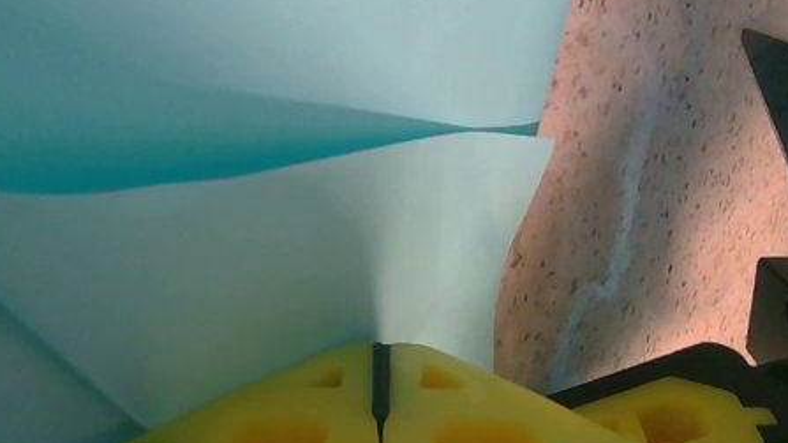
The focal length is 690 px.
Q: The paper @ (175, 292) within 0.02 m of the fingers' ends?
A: Nope.
